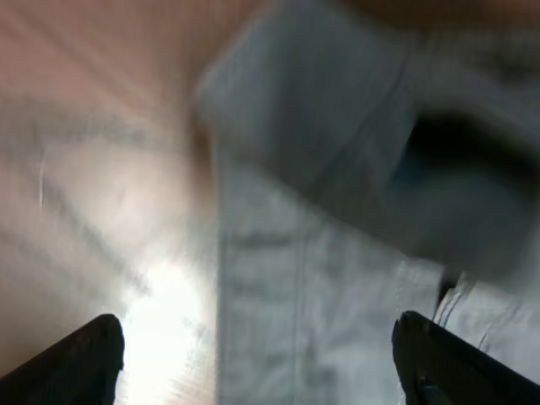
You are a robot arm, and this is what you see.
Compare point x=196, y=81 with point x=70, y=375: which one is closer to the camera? Point x=70, y=375 is the nearer one.
